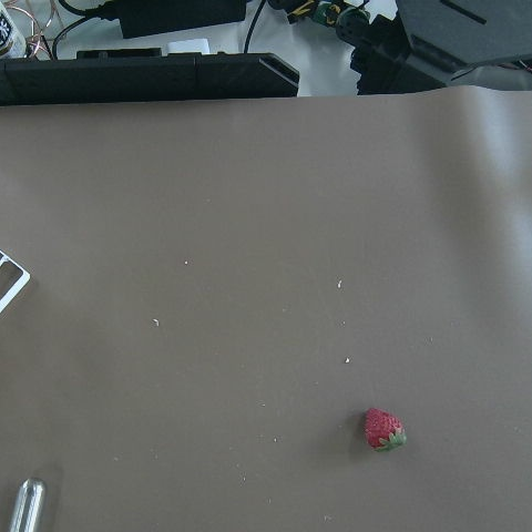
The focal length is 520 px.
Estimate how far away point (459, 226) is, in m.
0.503
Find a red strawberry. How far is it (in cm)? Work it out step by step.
Location: (385, 435)
Edge pixels: (385, 411), (385, 450)
Span in the image = 450 - 411 = 39 px
Actual span ≈ 3.1 cm
Depth = focal length * actual span / span in the image = 520 * 3.1 / 39 = 41.3 cm
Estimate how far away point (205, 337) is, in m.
0.475
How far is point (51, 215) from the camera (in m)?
0.507
